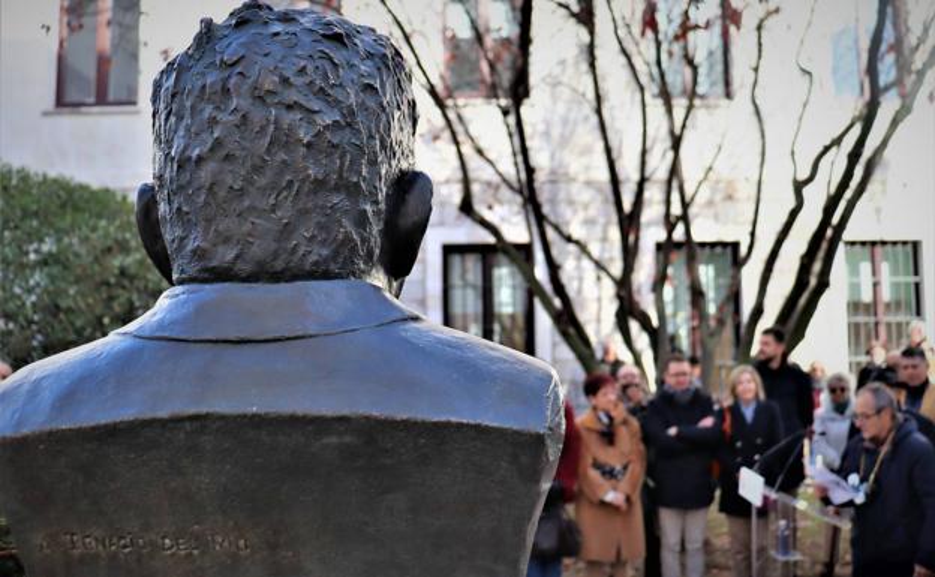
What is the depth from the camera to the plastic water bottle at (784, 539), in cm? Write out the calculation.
Edge pixels: (783, 518), (783, 559)
True size across the view ≈ 27.2 cm
Apparent size = 559 - 518 = 41 px
Focal length ≈ 1020 px
Distance from the camera = focal length × true size / apparent size = 1020 × 27.2 / 41 = 676.7 cm
